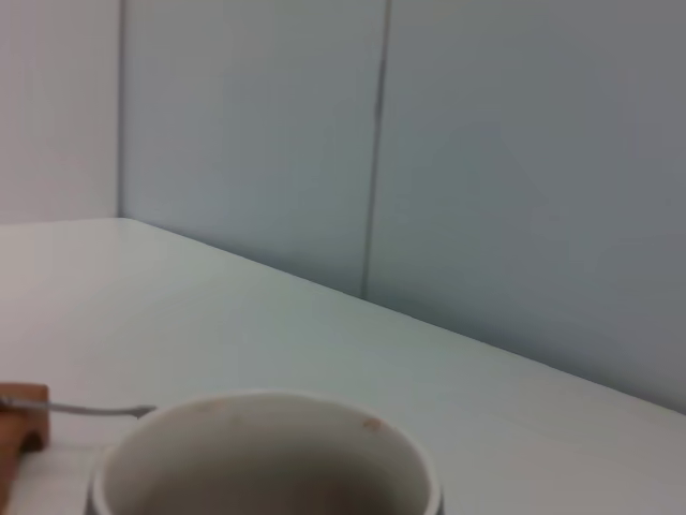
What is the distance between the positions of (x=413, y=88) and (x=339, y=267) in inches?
7.25

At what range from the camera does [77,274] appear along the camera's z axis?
1.915 feet

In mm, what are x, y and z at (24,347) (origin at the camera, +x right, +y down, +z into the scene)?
(-209, 57, 421)

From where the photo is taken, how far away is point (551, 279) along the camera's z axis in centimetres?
49.5

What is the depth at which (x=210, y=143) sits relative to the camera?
28.31 inches

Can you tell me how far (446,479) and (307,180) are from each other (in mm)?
381

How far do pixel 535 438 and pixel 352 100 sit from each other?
0.35m

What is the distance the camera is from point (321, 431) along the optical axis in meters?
0.18

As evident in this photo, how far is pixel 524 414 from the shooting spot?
39.9 centimetres

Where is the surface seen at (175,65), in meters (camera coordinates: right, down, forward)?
(-0.196, -0.217, 0.734)

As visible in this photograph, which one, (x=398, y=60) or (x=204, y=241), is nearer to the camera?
(x=398, y=60)

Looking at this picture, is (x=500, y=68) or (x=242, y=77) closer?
(x=500, y=68)

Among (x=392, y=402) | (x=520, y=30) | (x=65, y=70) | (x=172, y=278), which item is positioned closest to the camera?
(x=392, y=402)

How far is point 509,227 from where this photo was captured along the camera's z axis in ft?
1.68

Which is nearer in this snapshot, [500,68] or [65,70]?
[500,68]

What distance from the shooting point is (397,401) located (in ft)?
1.31

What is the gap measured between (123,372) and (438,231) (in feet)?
0.92

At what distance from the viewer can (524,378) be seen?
1.496 ft

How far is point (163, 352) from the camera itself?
1.424 ft

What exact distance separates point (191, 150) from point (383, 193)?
0.883 ft

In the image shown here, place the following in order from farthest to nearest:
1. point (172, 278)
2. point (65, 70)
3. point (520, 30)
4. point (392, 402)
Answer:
point (65, 70)
point (172, 278)
point (520, 30)
point (392, 402)

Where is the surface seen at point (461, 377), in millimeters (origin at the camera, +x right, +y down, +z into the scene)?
(76, 81, 446)

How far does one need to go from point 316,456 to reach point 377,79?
444 millimetres
